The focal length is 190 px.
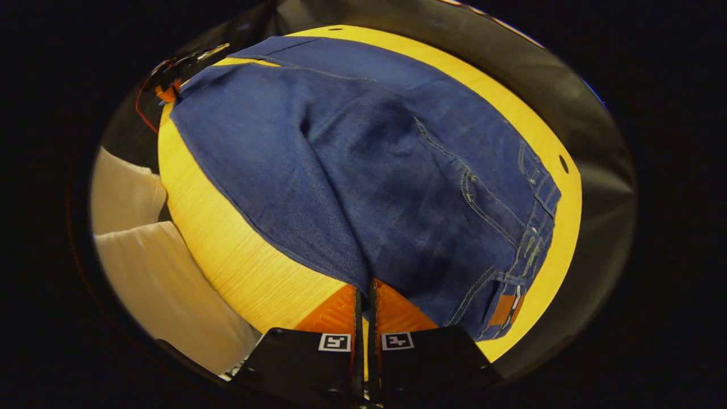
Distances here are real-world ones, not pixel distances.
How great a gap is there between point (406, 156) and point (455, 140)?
6.8 cm

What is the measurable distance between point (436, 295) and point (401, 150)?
0.15 m

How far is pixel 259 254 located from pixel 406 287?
132 mm

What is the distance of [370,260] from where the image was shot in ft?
0.46

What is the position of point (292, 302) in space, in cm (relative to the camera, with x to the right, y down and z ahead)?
(-6.5, 9.5, 13.3)

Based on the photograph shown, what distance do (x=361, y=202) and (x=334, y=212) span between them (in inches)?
0.95

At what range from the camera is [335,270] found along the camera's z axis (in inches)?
5.26

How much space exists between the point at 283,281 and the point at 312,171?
0.11m

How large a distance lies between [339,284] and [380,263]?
0.04 m

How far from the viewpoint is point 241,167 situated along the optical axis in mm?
151

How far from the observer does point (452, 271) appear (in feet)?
0.45

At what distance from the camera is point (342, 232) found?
14.1cm

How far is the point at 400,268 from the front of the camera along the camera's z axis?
13.9cm

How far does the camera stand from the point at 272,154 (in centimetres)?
15.3

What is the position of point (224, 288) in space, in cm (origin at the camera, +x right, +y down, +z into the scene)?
(-14.8, 9.6, 13.1)

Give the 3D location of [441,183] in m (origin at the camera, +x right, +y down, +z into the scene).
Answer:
(0.072, -0.028, 0.159)

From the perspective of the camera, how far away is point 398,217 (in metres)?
0.15

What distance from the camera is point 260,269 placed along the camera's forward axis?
0.448ft
